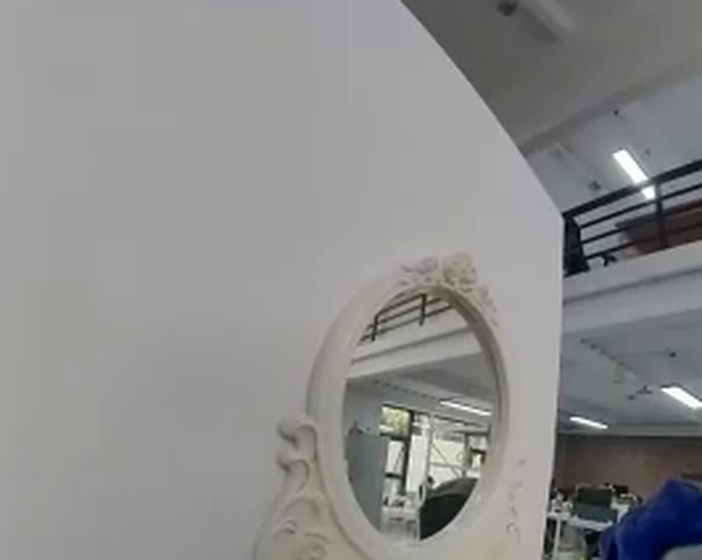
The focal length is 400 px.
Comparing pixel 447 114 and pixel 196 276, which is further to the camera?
pixel 447 114

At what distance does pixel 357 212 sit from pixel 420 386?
1.337 ft

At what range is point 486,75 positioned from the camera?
4954 millimetres

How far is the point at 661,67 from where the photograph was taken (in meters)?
3.326

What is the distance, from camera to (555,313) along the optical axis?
1.174 m

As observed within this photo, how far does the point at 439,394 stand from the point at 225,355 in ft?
1.581

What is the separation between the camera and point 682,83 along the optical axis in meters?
3.386

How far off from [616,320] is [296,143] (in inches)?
114.57

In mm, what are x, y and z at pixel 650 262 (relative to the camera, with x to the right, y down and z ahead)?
(2189, -254, 2545)

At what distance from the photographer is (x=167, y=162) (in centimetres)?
73.0

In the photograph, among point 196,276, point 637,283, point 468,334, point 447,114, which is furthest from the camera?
point 637,283

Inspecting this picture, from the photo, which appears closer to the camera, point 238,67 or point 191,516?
point 191,516

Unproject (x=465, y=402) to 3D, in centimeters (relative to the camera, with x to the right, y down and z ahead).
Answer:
(27.7, 29.2, 91.1)

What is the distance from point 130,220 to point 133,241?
0.122 feet

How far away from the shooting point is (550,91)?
445.2 centimetres

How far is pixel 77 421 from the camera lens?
0.543m

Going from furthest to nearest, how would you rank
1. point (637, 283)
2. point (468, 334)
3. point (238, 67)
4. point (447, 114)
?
point (637, 283) > point (447, 114) > point (468, 334) > point (238, 67)

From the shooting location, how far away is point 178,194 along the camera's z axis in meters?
0.723

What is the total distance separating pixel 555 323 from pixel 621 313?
2126 millimetres

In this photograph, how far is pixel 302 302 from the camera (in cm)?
77.7

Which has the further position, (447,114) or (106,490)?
(447,114)

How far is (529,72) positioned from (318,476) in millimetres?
5637

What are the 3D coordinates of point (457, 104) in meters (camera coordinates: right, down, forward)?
(0.302, -0.541, 1.199)
